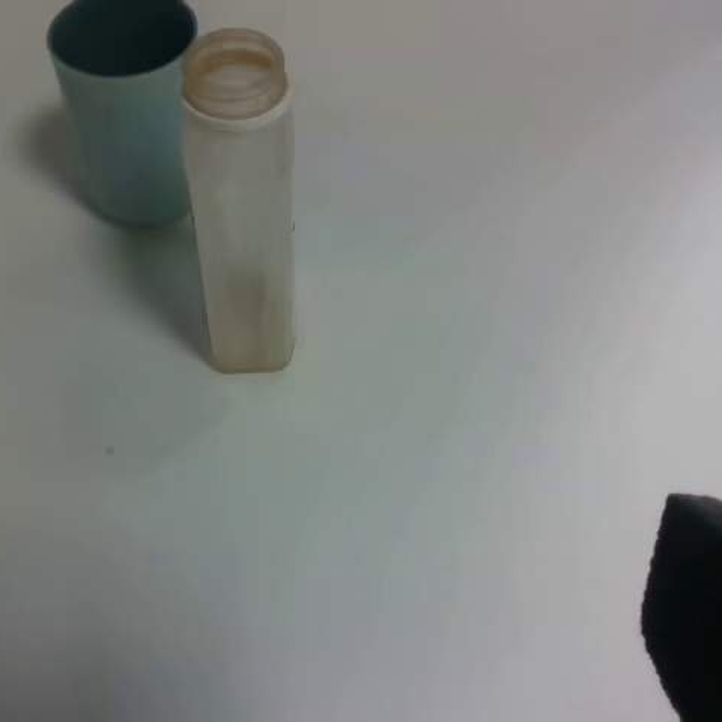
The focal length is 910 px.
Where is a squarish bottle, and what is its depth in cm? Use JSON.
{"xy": [244, 211], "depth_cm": 33.4}
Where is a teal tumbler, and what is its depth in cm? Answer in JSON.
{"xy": [122, 104], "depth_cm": 40.7}
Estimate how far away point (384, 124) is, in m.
0.519
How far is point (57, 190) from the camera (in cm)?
48.7
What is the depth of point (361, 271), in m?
0.449
